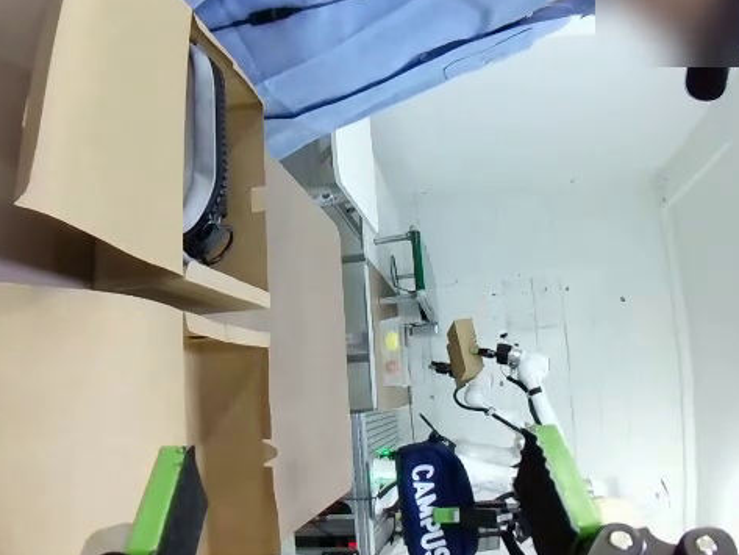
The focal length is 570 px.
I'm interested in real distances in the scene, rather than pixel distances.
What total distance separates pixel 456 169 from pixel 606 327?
4.539 ft

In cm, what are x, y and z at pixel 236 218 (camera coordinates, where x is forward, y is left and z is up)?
(60.2, 14.3, 6.5)

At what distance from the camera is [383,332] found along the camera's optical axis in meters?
2.180

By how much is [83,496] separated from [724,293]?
11.189 feet

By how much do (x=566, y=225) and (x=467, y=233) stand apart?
0.665 meters

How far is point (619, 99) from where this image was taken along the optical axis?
2.782 m

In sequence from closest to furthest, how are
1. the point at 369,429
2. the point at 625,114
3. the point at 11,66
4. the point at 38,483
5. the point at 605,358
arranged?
the point at 38,483
the point at 11,66
the point at 369,429
the point at 625,114
the point at 605,358

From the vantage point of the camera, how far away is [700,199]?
10.200 ft

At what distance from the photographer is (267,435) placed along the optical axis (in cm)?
55.7

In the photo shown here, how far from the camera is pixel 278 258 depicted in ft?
2.856

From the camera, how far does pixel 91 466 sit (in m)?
0.280

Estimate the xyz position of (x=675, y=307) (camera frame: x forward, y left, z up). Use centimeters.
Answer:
(335.7, -201.7, -17.4)

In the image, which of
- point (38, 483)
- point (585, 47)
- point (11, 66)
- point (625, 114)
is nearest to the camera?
point (38, 483)

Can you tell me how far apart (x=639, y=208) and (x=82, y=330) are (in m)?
3.864

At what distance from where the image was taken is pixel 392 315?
7.563ft

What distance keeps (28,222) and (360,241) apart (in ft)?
6.085

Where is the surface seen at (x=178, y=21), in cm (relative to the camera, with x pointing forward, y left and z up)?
(40.9, 15.1, 20.9)

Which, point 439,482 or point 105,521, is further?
point 439,482

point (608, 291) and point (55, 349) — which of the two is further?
point (608, 291)

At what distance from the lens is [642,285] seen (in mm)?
3434

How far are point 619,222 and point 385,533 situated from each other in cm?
256.9

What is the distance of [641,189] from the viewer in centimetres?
358.1
